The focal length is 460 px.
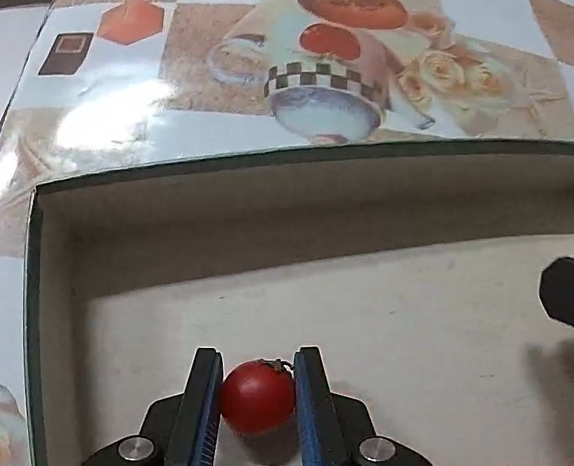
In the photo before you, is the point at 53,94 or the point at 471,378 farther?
the point at 53,94

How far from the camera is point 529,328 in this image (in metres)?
0.150

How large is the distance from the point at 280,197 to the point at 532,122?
0.434 feet

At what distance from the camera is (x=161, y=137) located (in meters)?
0.163

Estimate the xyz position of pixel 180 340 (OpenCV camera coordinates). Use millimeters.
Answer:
(-33, 33, 136)

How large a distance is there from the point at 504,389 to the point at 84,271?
0.487 feet

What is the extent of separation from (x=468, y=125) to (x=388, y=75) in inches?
1.60

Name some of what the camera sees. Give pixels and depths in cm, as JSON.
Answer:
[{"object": "white tray", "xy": [329, 190], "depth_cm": 14.5}, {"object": "red cherry tomato", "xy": [256, 395], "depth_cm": 11.1}]

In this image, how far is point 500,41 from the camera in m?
0.206

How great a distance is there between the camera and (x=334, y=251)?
5.98 inches

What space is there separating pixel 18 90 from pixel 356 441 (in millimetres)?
184

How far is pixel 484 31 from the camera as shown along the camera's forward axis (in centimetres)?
20.7

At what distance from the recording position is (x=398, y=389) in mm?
137

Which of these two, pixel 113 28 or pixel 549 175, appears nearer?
pixel 549 175

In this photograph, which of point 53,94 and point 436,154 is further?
point 53,94

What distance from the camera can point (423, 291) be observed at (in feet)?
0.494

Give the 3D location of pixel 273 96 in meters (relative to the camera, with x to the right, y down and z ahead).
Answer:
(-0.005, -0.054, 0.175)

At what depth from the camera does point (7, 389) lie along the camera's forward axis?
0.125 metres
